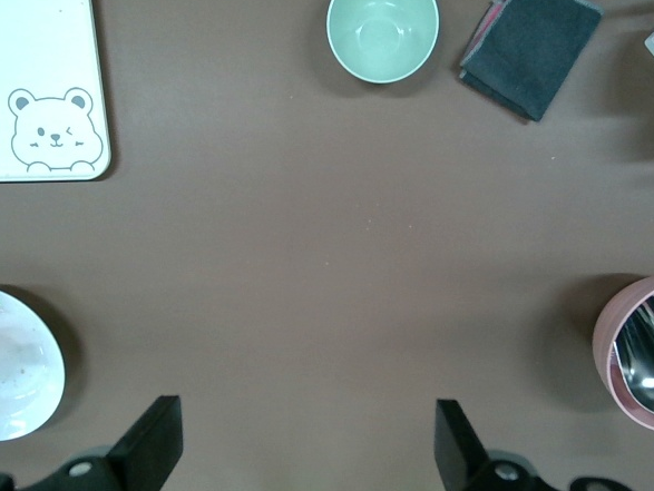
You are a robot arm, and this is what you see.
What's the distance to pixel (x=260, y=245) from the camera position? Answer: 0.564 metres
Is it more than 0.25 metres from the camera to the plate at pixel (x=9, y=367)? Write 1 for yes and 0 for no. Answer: 1
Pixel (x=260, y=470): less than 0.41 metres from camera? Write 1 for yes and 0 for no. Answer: 0
